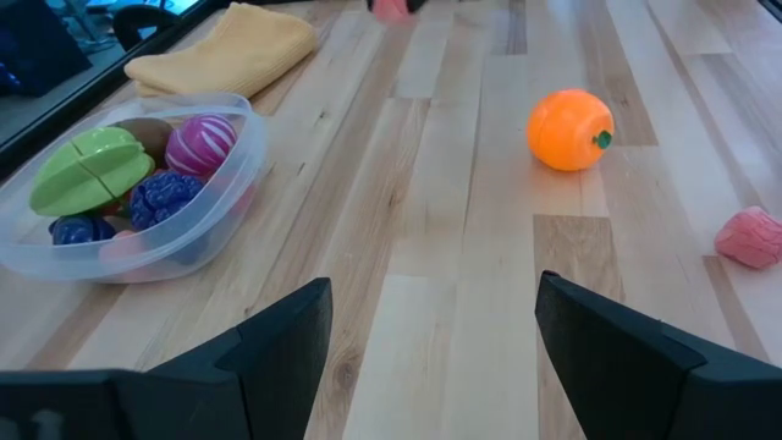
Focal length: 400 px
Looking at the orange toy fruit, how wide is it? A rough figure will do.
2 in.
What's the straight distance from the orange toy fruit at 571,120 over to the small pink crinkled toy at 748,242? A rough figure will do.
5 in.
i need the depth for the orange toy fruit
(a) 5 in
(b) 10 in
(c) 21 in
b
